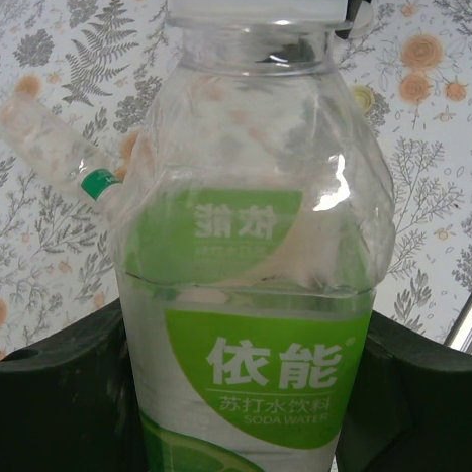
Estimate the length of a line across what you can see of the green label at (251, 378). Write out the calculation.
True size ~ 3.4 cm
Edges: (187, 377), (352, 382)
Apparent size = sqrt((352 - 187)**2 + (382 - 377)**2) = 165 px
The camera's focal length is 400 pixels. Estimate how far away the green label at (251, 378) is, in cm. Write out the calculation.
Distance = focal length * true size / apparent size = 400 * 3.4 / 165 = 8.2 cm
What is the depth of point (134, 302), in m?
0.078
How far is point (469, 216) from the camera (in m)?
0.366
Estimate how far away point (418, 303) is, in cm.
36.2
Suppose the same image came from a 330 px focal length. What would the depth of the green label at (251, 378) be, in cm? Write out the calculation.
Distance = focal length * true size / apparent size = 330 * 3.4 / 165 = 6.8 cm
